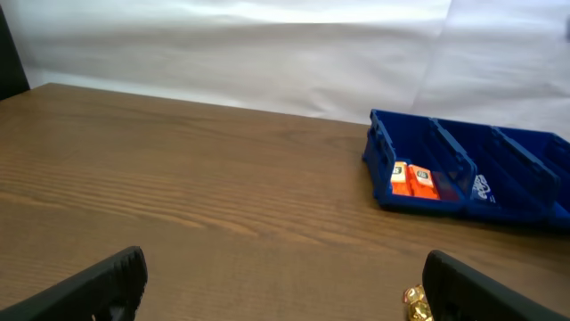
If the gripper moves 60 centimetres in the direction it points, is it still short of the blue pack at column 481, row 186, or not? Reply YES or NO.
NO.
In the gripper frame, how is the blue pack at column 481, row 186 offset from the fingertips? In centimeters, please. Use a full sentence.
The hand-frame displacement from the fingertips to the blue pack at column 481, row 186 is 27 centimetres right, 14 centimetres down and 29 centimetres forward.
